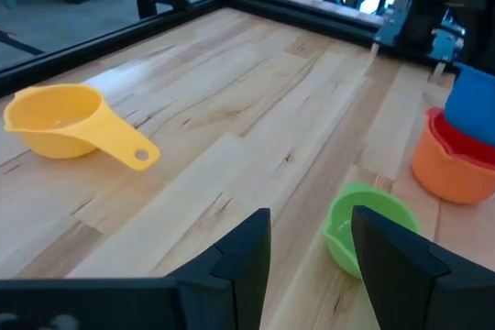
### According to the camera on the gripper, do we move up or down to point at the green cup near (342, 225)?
Down

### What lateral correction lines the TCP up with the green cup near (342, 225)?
Right: 1.4 inches

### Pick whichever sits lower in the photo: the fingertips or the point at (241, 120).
The fingertips

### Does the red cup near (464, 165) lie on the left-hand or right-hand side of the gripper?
Right

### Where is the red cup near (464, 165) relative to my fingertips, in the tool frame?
Right: 5.6 inches, down: 1.1 inches, forward: 5.4 inches

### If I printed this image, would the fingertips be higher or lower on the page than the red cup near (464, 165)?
Lower

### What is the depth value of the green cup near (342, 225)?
9.2 inches

